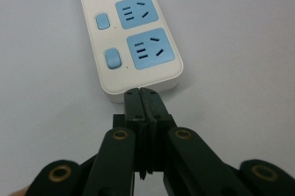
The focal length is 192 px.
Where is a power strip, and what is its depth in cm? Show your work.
Pixel: (131, 38)
Edge pixels: (91, 45), (167, 27)
Size in the image = √((167 − 91)² + (45 − 27)²) = 78 px
Actual size ≈ 6.9 cm
Depth = focal length × actual size ÷ size in the image = 192 × 6.9 ÷ 78 = 17.0 cm
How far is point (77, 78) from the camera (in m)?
0.20
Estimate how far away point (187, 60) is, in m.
0.19
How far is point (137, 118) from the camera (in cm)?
8.2
